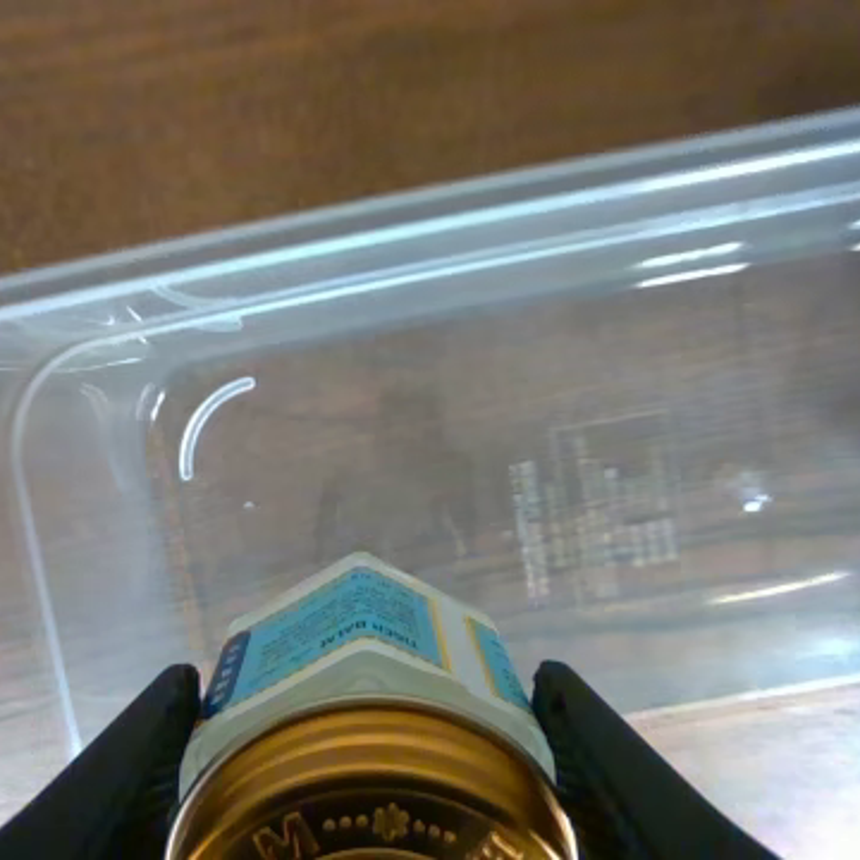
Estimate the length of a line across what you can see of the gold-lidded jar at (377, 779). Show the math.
True size ≈ 3.2 cm
Edge pixels: (199, 779), (545, 779)
Size in the image = 545 − 199 = 346 px
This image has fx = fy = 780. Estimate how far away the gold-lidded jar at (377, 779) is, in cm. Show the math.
Distance = focal length × true size ÷ size in the image = 780 × 3.2 ÷ 346 = 7.2 cm
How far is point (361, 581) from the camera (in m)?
0.103
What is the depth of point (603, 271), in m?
0.197
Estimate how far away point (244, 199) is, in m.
0.198
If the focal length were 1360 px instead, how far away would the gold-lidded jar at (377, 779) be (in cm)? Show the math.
Distance = focal length × true size ÷ size in the image = 1360 × 3.2 ÷ 346 = 12.6 cm
